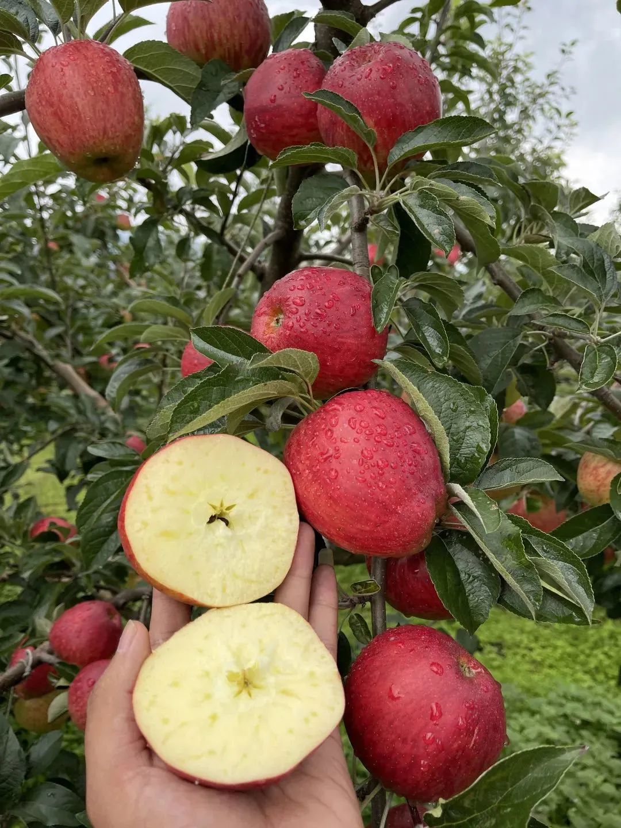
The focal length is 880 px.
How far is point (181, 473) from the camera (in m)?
0.370
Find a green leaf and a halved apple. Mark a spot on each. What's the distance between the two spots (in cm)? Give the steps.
Green leaf: pixel (227, 397), depth: about 34.4 cm
Halved apple: pixel (239, 696), depth: about 34.9 cm
Difference across the image: about 11.8 cm
Depth difference = 34.9 - 34.4 = 0.5 cm
Distance = sqrt(difference across the image^2 + depth difference^2) = sqrt(11.8^2 + 0.5^2) = 11.8 cm
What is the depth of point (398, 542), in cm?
34.9
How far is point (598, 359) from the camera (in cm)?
42.2
